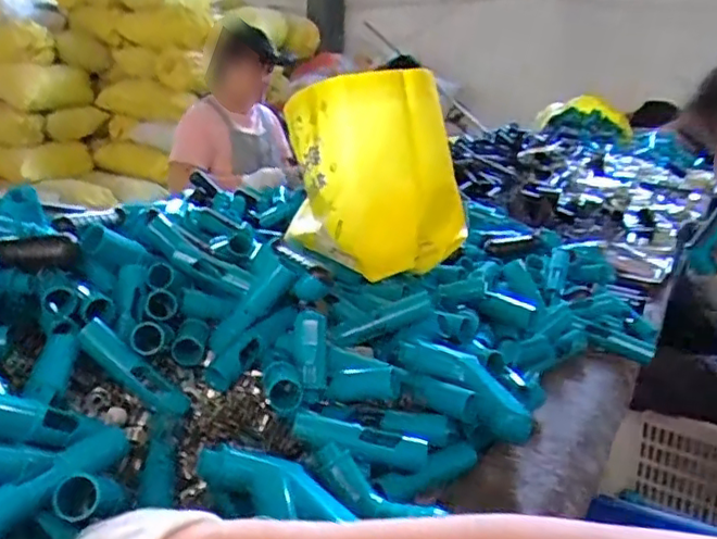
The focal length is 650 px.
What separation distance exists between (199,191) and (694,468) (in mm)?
1264

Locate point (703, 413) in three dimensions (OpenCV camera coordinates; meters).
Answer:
(0.761, 0.318, 1.441)

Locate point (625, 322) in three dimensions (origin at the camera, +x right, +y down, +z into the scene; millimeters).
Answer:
(406, 80, 993)

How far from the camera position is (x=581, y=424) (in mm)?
718

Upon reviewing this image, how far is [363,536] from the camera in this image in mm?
339

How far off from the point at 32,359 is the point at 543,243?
902mm

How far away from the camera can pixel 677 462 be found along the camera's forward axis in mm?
1384

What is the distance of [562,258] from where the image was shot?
3.763 ft

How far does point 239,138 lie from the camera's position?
2459 mm

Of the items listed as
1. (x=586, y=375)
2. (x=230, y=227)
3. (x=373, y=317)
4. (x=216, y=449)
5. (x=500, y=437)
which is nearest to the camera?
(x=216, y=449)

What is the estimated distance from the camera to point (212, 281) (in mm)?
710

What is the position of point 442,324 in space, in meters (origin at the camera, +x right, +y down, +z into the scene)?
(0.094, 0.061, 0.730)

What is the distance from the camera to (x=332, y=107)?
31.32 inches

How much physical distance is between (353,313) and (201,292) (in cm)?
17.5

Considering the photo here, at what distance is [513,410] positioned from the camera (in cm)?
61.4

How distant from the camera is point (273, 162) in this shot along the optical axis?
256.2cm

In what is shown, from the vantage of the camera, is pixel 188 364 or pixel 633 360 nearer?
pixel 188 364

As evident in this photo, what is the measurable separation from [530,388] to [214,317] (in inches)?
13.69

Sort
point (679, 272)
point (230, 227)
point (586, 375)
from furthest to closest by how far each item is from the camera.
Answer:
1. point (679, 272)
2. point (230, 227)
3. point (586, 375)

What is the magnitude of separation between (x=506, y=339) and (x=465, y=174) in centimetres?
103.8

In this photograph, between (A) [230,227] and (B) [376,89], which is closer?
(B) [376,89]

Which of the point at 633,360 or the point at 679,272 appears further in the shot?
the point at 679,272

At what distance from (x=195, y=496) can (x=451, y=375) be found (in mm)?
261
